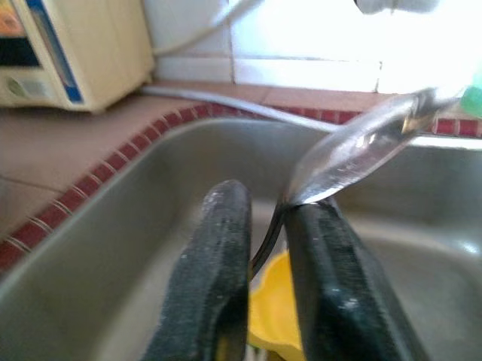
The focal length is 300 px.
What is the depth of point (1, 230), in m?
0.214
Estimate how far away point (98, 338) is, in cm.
28.6
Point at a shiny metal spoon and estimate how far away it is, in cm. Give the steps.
Position in the image: (349, 154)
Opposite edges: (321, 140), (357, 181)
Apparent size = sqrt((357 - 321)**2 + (181 - 140)**2) = 55 px
Real size ~ 1.5 cm
Depth = focal length * real size / apparent size = 300 * 1.5 / 55 = 8.2 cm
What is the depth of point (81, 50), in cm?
30.2
